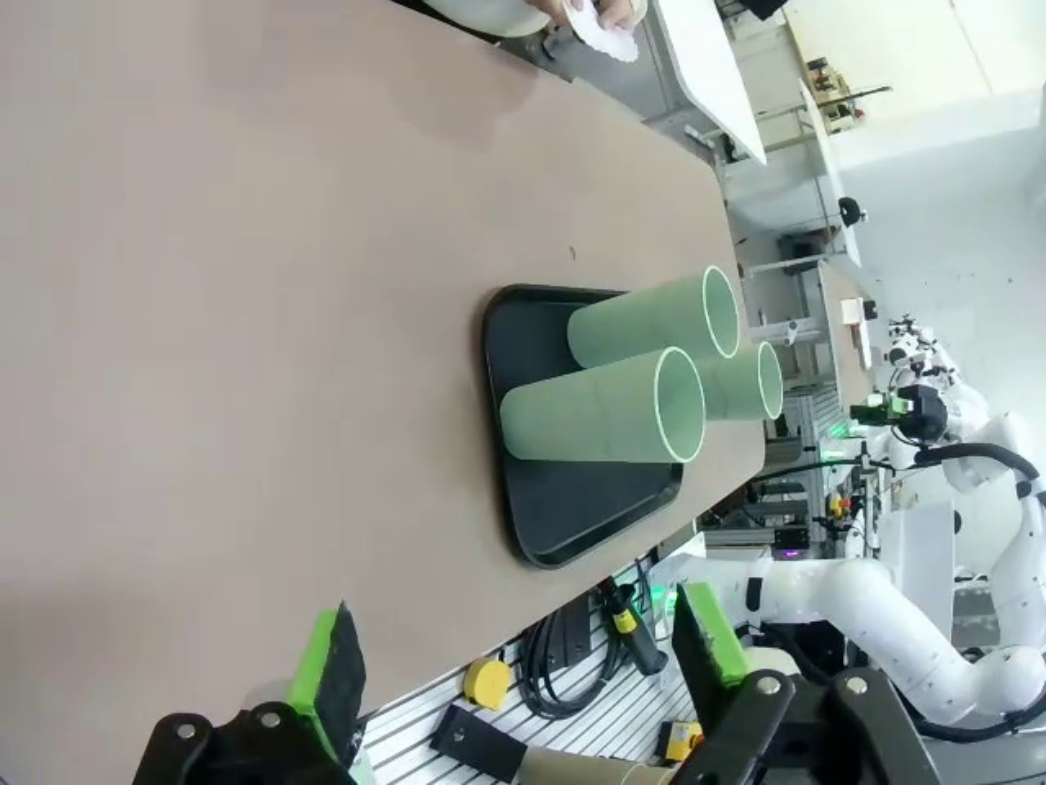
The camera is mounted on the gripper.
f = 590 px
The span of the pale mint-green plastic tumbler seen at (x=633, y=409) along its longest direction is 0.17 metres.
